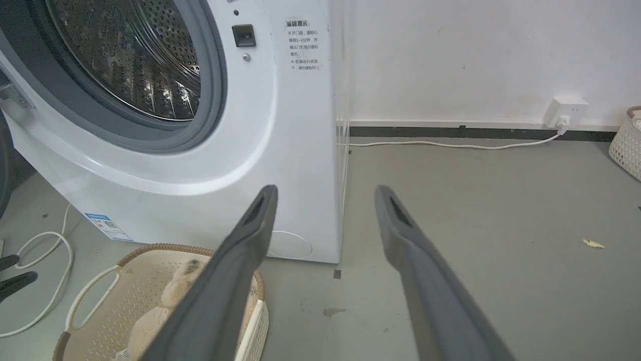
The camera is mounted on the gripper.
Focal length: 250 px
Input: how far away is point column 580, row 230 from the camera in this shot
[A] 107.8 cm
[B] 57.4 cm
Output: B
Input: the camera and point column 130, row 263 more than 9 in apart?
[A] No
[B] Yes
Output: B
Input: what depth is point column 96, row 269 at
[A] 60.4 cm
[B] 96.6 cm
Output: A
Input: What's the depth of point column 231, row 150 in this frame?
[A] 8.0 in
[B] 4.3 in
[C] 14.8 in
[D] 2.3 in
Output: C
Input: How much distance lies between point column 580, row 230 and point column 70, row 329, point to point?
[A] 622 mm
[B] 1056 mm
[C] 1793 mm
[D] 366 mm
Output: B
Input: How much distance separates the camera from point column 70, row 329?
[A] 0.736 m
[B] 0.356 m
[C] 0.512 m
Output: B
